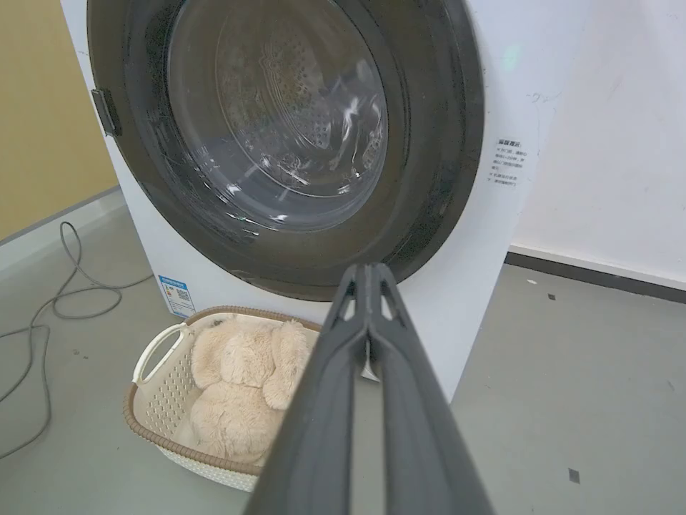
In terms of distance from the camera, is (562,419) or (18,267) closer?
(562,419)

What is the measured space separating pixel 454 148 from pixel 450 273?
0.594ft

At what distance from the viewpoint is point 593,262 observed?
2.882 ft

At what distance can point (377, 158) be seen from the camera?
41.3cm

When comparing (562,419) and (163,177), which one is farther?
(562,419)

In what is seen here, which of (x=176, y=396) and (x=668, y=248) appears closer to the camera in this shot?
(x=176, y=396)

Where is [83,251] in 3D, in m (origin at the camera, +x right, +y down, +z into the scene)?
(-0.747, -0.017, 1.024)

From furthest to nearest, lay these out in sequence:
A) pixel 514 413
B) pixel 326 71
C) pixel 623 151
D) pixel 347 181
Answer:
pixel 623 151, pixel 514 413, pixel 347 181, pixel 326 71

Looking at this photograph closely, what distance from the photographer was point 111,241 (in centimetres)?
106.8

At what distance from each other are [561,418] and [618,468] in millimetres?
110

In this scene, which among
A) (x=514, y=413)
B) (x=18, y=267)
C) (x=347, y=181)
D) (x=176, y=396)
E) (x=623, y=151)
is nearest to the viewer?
(x=347, y=181)

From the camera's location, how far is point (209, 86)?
0.467 meters

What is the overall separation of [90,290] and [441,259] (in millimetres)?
881

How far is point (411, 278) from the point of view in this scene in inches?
18.78

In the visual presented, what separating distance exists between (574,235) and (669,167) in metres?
0.242

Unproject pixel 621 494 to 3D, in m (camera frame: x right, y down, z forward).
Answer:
(0.440, 0.377, 0.513)

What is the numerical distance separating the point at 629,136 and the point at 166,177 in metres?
0.896

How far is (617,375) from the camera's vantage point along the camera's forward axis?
27.22 inches

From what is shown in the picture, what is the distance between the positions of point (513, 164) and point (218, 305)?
566 millimetres

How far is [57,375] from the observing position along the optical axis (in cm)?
69.2

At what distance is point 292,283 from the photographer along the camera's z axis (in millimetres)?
509

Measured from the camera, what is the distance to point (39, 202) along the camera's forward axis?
0.982 meters

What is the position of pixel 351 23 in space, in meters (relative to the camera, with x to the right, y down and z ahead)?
(0.008, -0.217, 0.320)
